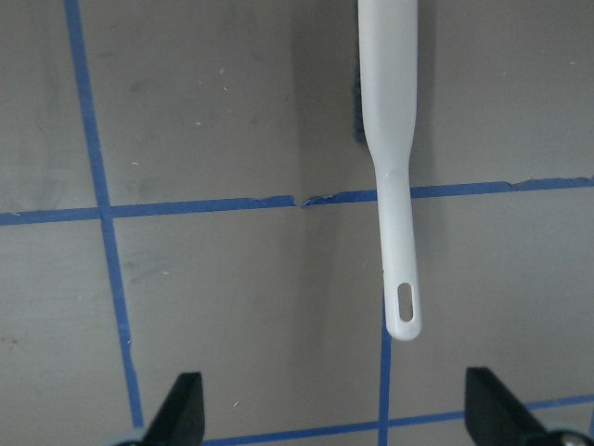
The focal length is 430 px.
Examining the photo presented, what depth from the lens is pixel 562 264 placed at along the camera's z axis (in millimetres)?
405

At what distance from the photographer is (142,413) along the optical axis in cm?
40.1

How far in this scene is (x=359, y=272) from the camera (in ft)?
1.262

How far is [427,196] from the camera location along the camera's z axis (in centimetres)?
37.0

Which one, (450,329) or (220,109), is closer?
(220,109)

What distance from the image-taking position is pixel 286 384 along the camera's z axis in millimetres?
410

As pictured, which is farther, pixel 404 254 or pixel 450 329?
pixel 450 329

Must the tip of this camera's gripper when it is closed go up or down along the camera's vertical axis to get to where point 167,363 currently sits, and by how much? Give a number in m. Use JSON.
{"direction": "down", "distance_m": 0.068}

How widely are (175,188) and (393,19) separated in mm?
202

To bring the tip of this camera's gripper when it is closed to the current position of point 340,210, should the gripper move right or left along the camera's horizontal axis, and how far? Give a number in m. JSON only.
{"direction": "right", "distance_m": 0.023}

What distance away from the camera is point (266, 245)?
0.368 meters

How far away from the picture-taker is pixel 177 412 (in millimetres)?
119

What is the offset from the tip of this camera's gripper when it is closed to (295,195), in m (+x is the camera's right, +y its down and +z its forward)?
(-0.014, -0.082, 0.198)

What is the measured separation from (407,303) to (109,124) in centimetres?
25.8

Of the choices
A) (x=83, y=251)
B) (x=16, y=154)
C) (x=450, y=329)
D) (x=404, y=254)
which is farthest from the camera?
(x=450, y=329)

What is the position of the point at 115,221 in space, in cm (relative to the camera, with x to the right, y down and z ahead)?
(-14.8, -0.2, 34.8)

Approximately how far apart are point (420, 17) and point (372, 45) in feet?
0.227

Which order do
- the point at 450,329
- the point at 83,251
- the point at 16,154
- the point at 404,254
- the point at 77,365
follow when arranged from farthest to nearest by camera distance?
the point at 450,329 > the point at 77,365 > the point at 83,251 > the point at 16,154 > the point at 404,254

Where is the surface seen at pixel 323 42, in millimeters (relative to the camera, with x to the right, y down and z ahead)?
(19, -138, 326)

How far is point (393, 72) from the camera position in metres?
0.287

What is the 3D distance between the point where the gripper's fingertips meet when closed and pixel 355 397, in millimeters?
288

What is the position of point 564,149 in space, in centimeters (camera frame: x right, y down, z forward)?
(23.1, -6.5, 37.2)

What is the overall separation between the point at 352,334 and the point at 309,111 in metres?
0.206

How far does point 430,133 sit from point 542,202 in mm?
126

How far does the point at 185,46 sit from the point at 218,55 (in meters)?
0.025

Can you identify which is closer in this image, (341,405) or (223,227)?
(223,227)

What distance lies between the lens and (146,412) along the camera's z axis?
402 millimetres
